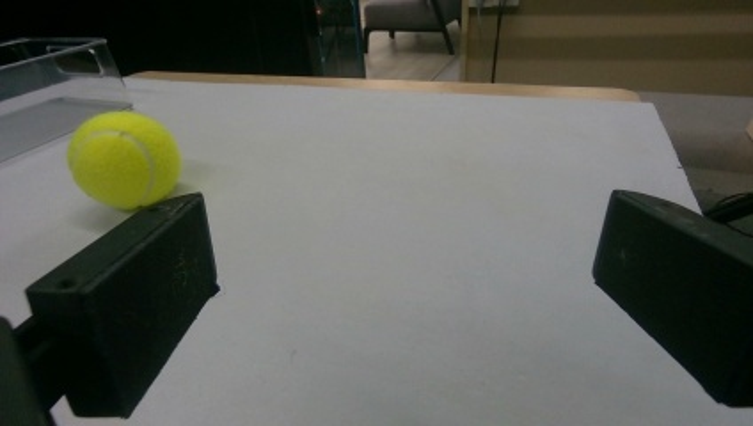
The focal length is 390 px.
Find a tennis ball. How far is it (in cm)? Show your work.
Position in the image: (123, 155)
Edges: (124, 112), (124, 208)
Span in the image = 208 - 112 = 96 px
Real span: about 6.3 cm
Depth = focal length * real span / span in the image = 390 * 6.3 / 96 = 25.6 cm
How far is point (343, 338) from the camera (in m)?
0.18
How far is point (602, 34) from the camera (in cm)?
106.2
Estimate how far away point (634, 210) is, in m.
0.08
